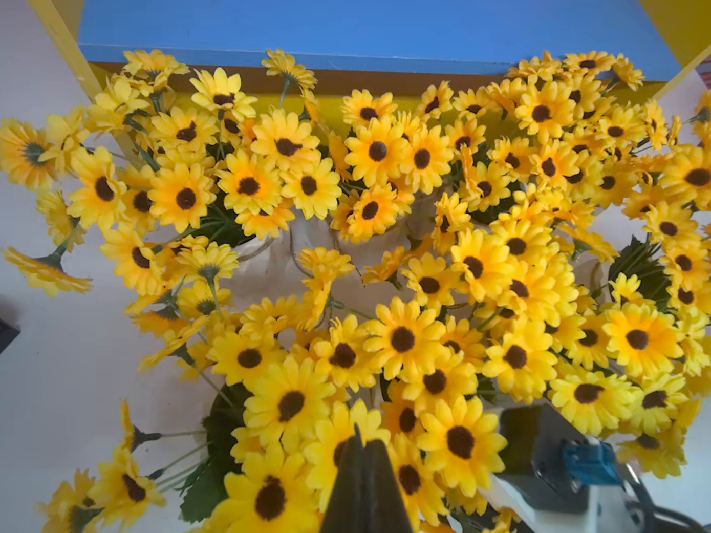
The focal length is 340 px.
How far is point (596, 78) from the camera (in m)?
0.290
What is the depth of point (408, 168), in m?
0.203
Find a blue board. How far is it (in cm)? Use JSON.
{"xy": [421, 17], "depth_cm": 27.7}
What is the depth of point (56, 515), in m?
0.155
